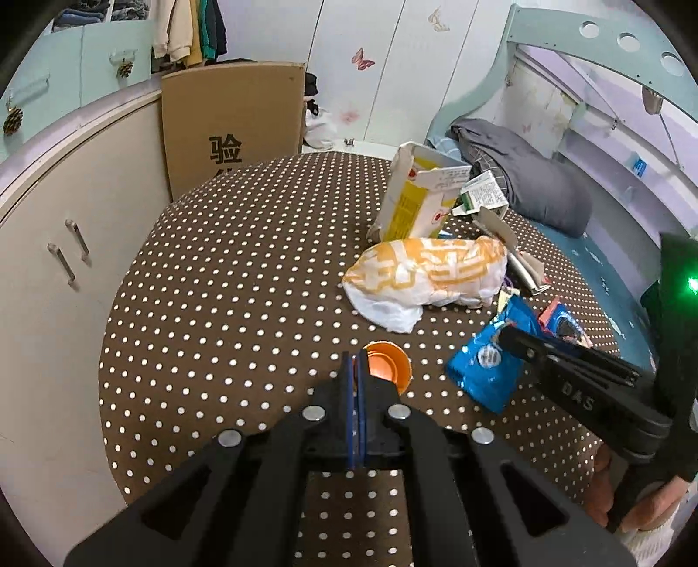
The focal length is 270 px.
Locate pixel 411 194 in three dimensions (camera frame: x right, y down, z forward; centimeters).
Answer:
(4.3, -7.0, 18.2)

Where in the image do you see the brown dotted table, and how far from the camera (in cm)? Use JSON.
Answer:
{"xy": [244, 271], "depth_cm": 19.2}

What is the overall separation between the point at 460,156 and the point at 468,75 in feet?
1.846

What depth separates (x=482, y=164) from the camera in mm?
1049

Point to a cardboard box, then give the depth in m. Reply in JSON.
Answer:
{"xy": [231, 127], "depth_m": 0.627}

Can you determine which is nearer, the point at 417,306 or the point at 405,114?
the point at 417,306

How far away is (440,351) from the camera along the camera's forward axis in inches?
7.02

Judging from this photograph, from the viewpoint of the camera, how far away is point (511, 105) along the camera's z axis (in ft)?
3.969

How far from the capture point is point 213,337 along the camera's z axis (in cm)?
15.1

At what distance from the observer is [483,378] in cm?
15.8

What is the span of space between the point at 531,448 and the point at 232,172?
0.412 m

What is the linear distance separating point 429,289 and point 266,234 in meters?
0.144

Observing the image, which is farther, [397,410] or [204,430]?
[204,430]

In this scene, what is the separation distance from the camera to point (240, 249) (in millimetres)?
206

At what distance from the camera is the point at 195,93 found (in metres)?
0.506

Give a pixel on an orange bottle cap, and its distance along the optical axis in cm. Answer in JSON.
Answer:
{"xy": [388, 367], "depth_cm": 13.6}

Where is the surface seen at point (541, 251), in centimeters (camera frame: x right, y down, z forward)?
(27.7, -5.9, 31.8)

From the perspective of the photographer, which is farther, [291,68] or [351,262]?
[291,68]

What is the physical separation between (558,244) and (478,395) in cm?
133.7

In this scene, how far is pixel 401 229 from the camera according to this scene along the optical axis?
0.680ft
